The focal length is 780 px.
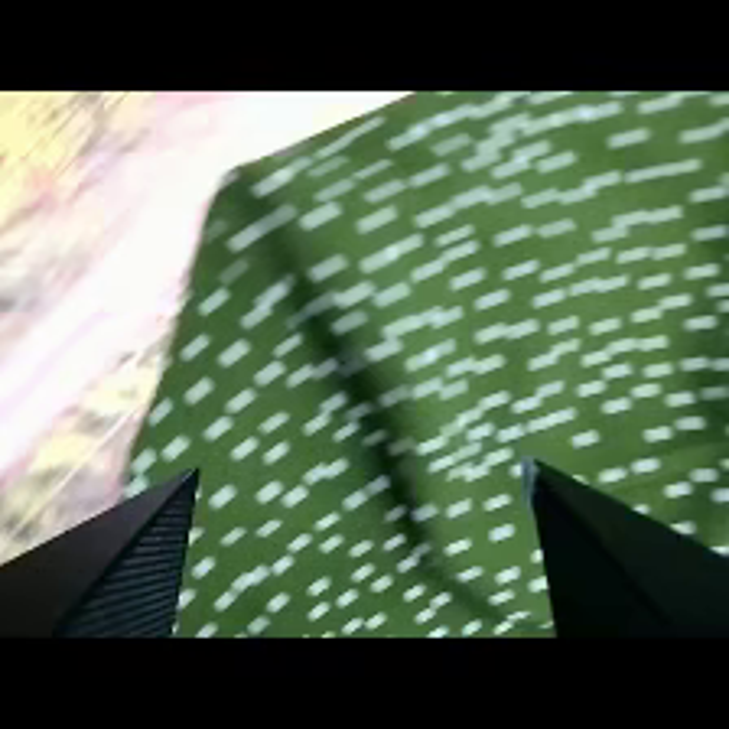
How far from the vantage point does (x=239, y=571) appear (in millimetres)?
303

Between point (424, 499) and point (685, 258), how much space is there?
13.5 cm

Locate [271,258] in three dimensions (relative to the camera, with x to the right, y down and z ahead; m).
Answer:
(-0.025, -0.043, 0.283)

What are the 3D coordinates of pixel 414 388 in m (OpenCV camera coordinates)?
(0.028, 0.004, 0.294)

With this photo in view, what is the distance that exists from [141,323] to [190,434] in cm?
4.5

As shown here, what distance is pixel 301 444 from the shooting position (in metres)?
0.299

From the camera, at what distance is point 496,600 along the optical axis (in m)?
0.316

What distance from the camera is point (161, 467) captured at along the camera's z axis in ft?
0.960

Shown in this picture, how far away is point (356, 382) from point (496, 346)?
5.5cm

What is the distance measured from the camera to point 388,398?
0.296 meters

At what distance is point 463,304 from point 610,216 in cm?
6.4

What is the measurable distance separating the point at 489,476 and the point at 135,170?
6.93 inches

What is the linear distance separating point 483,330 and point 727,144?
0.362 ft

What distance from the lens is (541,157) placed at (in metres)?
0.288

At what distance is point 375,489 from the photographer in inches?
12.07

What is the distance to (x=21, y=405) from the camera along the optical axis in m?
0.282

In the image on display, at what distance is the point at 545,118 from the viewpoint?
0.935 ft

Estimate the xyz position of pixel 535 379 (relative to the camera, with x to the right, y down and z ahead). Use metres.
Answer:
(0.075, 0.001, 0.302)
